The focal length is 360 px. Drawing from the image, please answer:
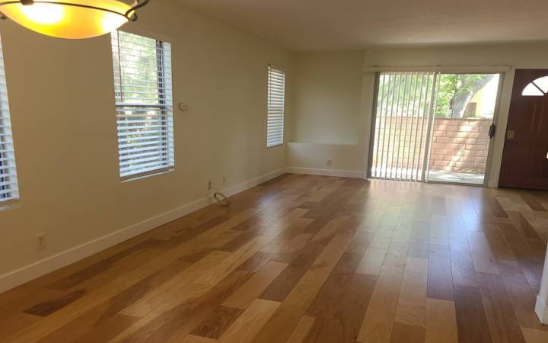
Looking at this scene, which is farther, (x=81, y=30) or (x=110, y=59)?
(x=110, y=59)

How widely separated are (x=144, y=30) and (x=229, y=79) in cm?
170

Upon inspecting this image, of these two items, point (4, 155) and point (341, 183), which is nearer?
point (4, 155)

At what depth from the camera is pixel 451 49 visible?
6175 mm

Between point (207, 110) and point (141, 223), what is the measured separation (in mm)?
1708

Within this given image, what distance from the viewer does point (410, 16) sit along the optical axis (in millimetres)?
4139

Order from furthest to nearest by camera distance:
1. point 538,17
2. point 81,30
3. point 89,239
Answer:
1. point 538,17
2. point 89,239
3. point 81,30

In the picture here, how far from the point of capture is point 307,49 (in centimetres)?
693

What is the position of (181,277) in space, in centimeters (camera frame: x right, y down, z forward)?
(-71, 82, 280)

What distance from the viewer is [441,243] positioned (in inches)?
141

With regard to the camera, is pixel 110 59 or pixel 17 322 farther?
pixel 110 59

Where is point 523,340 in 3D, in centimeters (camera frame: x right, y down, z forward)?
(147, 99, 205)

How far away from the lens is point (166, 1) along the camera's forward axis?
12.5 ft

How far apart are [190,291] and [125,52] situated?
7.58ft

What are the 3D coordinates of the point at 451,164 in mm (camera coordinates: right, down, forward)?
(3640, -148, 7233)

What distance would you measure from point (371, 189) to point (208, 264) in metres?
3.79

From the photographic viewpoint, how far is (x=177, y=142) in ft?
13.7

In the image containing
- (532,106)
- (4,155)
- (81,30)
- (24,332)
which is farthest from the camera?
(532,106)

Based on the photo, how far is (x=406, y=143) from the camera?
6719 millimetres

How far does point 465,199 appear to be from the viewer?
5.43m

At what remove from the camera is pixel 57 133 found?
284 cm

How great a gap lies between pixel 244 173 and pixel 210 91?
1.56m

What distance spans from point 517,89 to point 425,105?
58.5 inches
